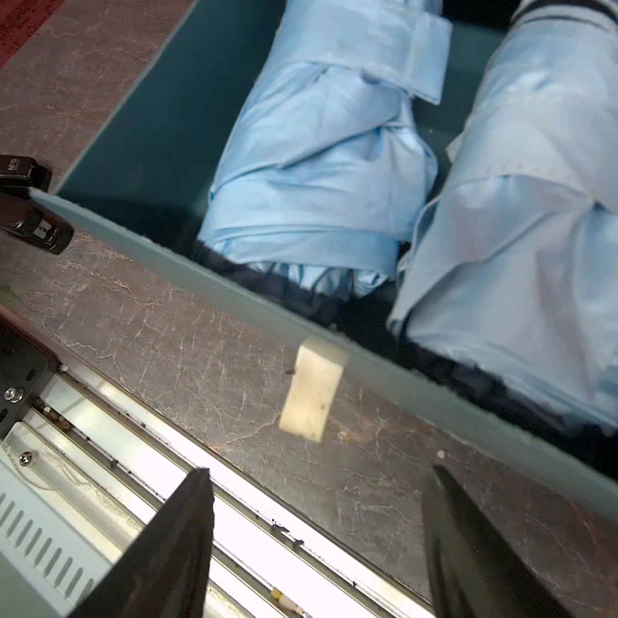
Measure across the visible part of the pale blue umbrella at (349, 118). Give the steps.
True size ≈ 6.4 cm
Edge pixels: (256, 80), (431, 151)
Size in the image = √((431 - 256)² + (151 - 80)²) = 189 px
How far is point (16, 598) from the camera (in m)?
0.262
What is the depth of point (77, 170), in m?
0.123
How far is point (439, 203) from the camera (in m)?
0.107
